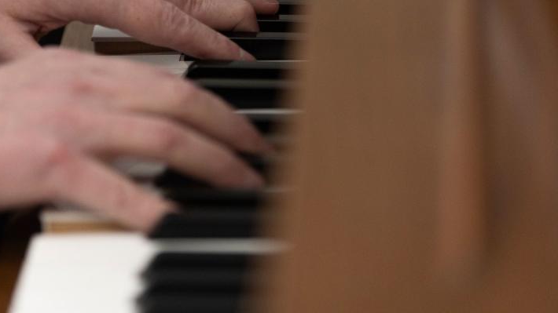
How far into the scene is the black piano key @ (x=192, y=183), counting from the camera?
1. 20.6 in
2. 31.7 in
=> 2
